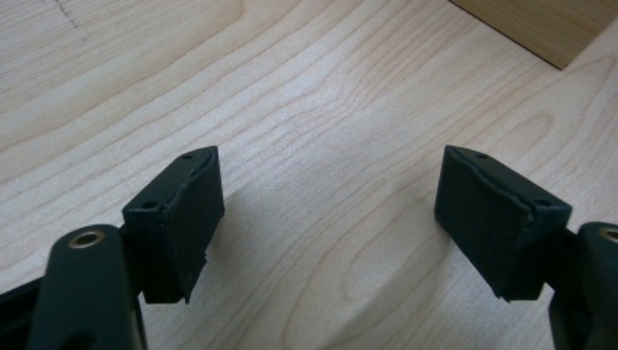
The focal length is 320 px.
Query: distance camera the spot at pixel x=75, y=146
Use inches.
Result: 4.4
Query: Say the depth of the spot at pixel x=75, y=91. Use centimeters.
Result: 12.3
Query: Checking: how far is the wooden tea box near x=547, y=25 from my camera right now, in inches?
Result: 4.8
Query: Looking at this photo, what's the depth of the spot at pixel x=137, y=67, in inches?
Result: 5.1
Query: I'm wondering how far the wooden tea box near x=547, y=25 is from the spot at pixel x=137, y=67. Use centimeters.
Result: 16.4
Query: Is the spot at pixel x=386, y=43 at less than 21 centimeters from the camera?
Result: yes
